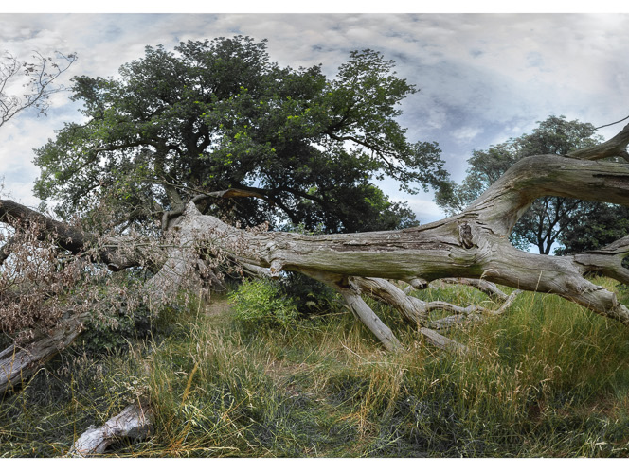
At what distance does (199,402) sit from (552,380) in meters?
2.41

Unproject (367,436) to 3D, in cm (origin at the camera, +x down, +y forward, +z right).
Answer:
(126, 390, 32)

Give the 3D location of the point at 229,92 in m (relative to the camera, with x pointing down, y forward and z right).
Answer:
(-1.69, 7.30, -1.01)

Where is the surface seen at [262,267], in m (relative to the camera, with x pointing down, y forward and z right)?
(0.25, 4.95, -0.42)

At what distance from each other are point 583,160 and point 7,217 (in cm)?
421

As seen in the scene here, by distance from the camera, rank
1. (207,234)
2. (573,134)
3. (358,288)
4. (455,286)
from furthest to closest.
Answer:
1. (573,134)
2. (455,286)
3. (358,288)
4. (207,234)

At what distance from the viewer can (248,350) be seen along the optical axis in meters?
5.04

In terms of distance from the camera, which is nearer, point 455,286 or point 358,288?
point 358,288

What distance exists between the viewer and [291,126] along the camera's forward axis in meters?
6.70

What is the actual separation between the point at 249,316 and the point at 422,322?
5.70 ft

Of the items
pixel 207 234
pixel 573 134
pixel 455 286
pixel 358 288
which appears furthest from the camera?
pixel 573 134

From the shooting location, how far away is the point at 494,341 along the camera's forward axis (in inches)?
186

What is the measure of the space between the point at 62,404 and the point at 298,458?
1.76 meters

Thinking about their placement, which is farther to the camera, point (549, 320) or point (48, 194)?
point (48, 194)

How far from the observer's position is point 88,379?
14.5ft

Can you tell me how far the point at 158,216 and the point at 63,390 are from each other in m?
3.02

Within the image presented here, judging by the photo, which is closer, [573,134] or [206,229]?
[206,229]

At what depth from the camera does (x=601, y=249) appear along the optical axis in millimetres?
5158

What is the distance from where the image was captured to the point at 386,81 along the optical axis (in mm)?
6911

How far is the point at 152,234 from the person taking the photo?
18.7 feet

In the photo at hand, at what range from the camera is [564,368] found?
4.54 m

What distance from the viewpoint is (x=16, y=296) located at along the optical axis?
4.07 m

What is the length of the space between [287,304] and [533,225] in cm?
532
